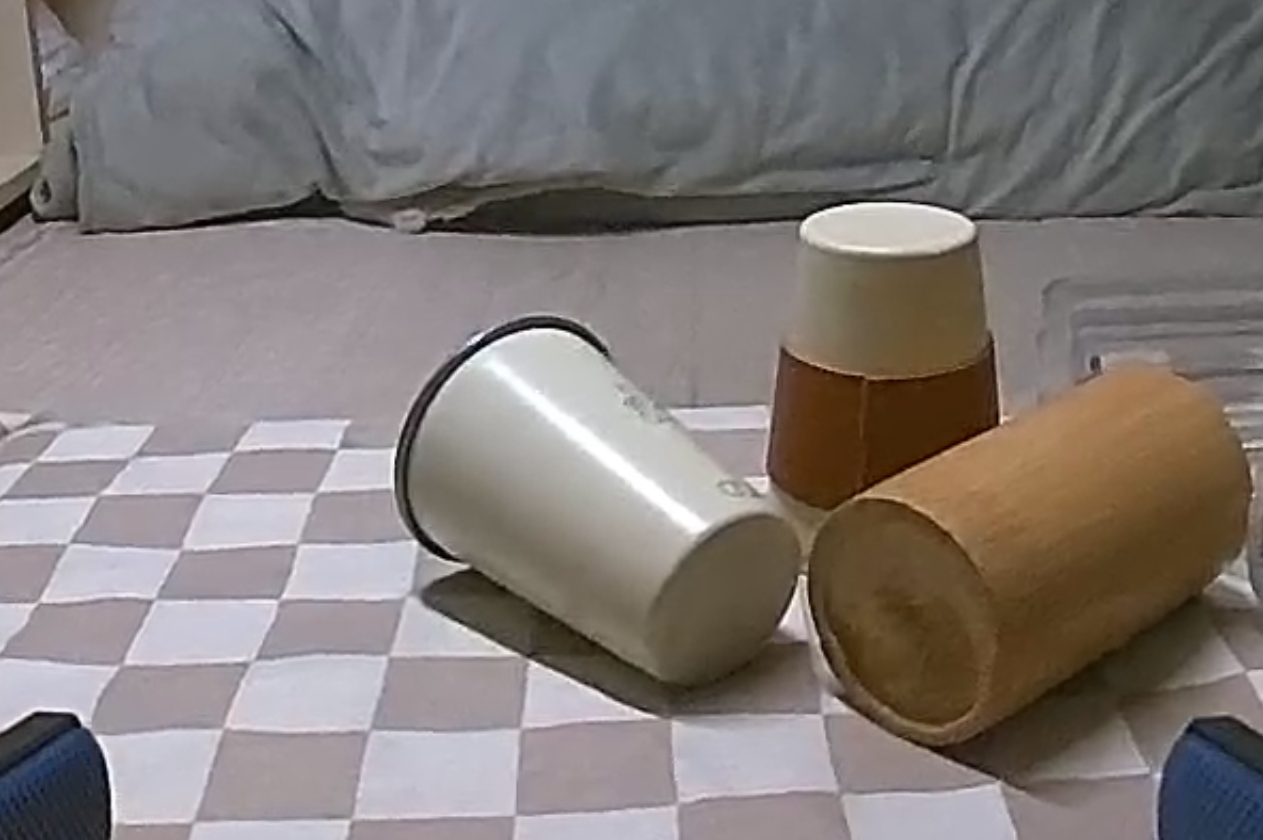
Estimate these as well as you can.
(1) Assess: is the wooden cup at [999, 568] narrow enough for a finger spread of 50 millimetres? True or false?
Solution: False
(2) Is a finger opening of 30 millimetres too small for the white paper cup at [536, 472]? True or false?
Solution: True
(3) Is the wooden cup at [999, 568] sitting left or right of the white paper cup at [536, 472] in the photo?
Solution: right
